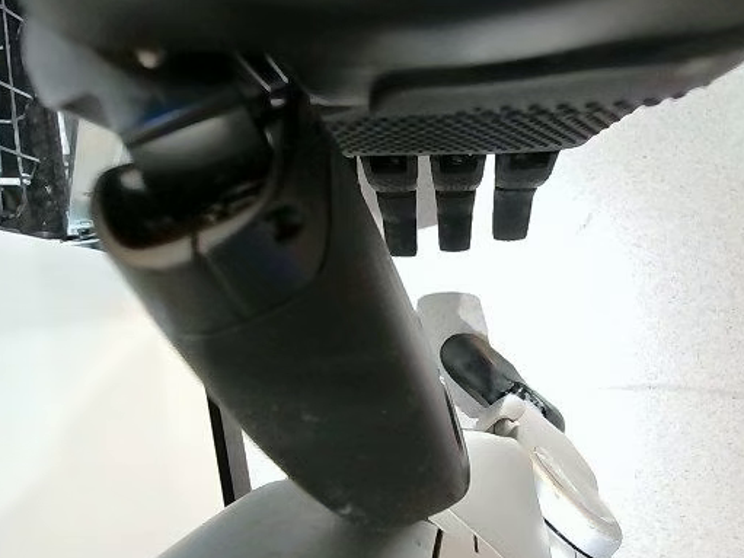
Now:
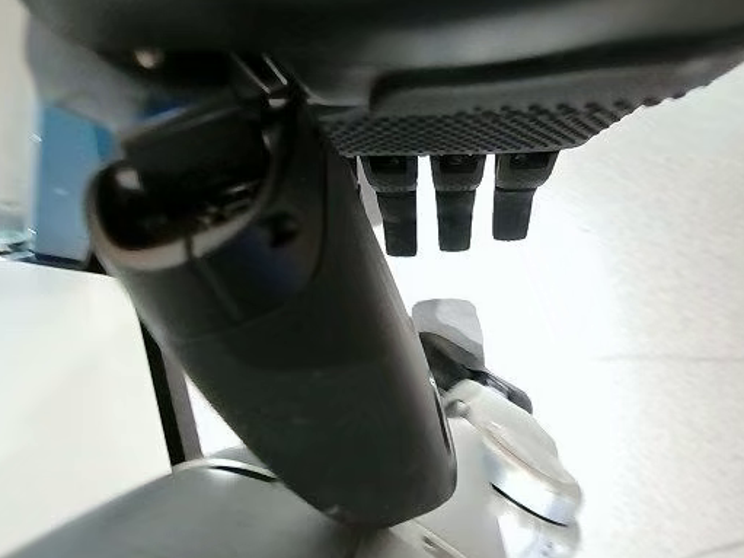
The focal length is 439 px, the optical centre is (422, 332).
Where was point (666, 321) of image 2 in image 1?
[713, 341]
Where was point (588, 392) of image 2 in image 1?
[628, 407]
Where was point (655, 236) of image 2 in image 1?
[709, 255]
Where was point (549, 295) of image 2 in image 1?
[595, 307]
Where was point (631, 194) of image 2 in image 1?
[687, 211]
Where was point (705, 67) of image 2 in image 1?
on the gripper
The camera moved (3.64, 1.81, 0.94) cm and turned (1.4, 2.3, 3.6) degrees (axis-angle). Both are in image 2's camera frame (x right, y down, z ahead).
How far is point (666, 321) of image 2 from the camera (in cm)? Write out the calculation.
Same point in image 1: (713, 341)
Lens distortion: small
With the camera's turn undone = (713, 341) rotated by (-1.4, -2.3, -3.6) degrees = (689, 334)
Parallax in x = 689 - 666 = 23 px
Pixels from centre = 689 - 422 = 267 px
Depth = (focal length × move right - pixels from centre × move ahead) / parallax = (439 × 3.64 - 267 × 0.94) / 23 = (1597.96 - 250.98) / 23 = 1346.98 / 23 = 58.6 cm
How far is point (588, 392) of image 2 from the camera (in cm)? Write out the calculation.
Same point in image 1: (628, 407)
Lens distortion: small
With the camera's turn undone = (628, 407) rotated by (-1.4, -2.3, -3.6) degrees = (612, 404)
Parallax in x = 612 - 588 = 24 px
Pixels from centre = 612 - 422 = 190 px
Depth = (focal length × move right - pixels from centre × move ahead) / parallax = (439 × 3.64 - 190 × 0.94) / 24 = (1597.96 - 178.6) / 24 = 1419.36 / 24 = 59.1 cm
